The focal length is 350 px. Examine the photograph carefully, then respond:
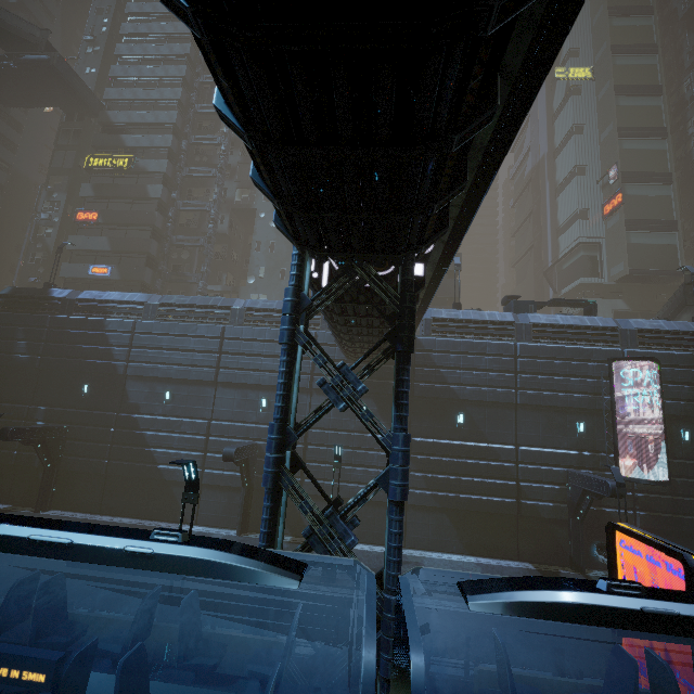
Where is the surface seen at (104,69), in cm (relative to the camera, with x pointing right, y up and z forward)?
(-2949, 3371, 4222)

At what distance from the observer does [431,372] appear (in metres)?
20.6

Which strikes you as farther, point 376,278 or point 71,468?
point 71,468

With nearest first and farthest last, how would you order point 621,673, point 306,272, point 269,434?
point 621,673, point 269,434, point 306,272

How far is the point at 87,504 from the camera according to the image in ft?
68.2

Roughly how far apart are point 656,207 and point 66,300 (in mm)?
57709

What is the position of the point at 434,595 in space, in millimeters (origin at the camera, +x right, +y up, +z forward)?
(3553, -10130, 14125)

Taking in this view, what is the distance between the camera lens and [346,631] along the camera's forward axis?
37.4ft

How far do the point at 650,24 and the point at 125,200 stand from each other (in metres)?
67.0

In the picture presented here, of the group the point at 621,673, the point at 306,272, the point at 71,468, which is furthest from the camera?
the point at 71,468

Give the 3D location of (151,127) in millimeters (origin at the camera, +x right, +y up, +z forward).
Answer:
(-21311, 23908, 37781)

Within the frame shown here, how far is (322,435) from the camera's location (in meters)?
20.4

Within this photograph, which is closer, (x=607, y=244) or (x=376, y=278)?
(x=376, y=278)

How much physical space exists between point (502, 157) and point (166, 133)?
4272 cm

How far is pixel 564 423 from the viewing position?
1973cm

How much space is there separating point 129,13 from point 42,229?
90.9ft

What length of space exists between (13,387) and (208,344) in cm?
1328

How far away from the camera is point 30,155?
1863 inches

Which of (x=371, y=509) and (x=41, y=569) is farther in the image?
(x=371, y=509)

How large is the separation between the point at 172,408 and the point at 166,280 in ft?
60.7

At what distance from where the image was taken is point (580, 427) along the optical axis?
64.1ft

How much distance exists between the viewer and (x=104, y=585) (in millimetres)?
13039

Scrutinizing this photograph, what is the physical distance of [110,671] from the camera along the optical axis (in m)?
4.70
